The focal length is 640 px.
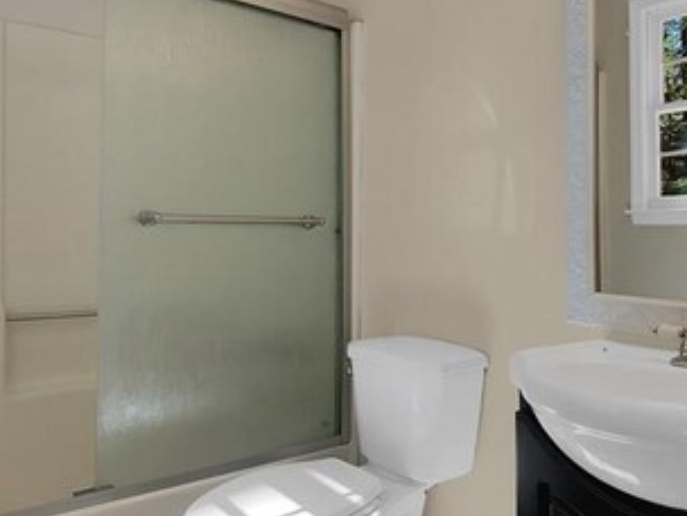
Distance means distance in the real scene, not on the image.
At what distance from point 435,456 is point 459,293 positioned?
427 mm

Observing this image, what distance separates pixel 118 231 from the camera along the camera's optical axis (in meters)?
1.88

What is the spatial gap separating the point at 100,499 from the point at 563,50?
5.43 ft

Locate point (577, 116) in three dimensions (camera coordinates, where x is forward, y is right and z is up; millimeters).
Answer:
(1387, 533, 322)

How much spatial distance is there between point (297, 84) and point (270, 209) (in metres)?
0.43

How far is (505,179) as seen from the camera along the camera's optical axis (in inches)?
62.5

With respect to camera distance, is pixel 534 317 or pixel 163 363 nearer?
pixel 534 317

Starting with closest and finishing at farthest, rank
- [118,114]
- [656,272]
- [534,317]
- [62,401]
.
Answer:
[656,272] < [534,317] < [118,114] < [62,401]

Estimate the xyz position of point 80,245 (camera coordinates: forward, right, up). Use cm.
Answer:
(253, -98, 6)

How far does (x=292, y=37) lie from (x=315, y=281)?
0.82m

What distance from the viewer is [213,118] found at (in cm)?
202

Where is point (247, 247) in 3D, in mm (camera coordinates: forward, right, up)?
(2092, -296, 39)

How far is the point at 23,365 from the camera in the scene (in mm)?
2452

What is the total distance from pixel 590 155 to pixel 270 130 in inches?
43.3

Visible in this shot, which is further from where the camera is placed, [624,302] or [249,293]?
[249,293]

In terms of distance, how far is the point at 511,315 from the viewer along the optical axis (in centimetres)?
159

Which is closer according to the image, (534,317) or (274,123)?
(534,317)

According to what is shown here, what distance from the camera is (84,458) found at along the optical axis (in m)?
2.34

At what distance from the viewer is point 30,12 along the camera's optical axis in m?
2.39

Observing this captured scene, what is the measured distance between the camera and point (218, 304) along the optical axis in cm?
204

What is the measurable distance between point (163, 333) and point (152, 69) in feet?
2.54

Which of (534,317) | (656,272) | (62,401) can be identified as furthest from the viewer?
(62,401)

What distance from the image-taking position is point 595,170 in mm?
1365
